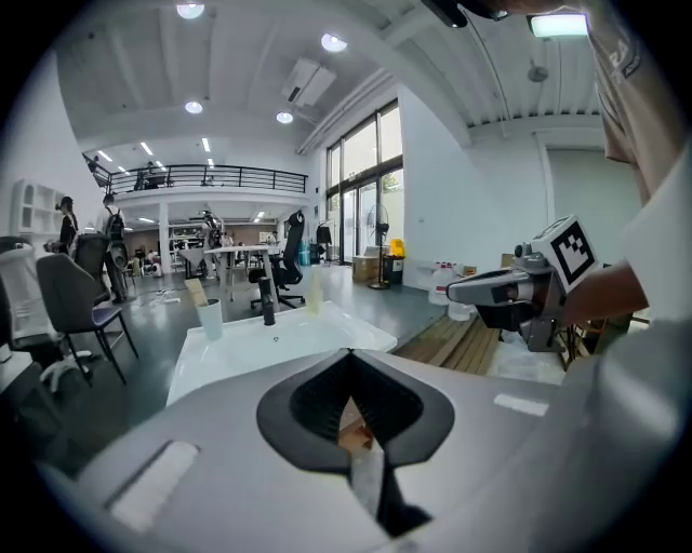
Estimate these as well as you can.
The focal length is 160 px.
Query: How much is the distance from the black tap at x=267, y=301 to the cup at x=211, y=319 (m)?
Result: Approximately 0.18 m.
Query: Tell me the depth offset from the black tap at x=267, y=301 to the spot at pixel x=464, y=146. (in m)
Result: Approximately 1.25 m.
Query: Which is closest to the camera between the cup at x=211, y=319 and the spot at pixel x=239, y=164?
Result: The cup at x=211, y=319.
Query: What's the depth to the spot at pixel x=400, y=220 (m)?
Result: Approximately 3.26 m.
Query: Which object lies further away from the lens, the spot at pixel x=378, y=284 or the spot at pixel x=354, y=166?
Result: The spot at pixel x=354, y=166.
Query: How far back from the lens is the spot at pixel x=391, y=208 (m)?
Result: Approximately 3.39 m.
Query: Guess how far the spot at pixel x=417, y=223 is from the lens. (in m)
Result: Approximately 2.67 m.
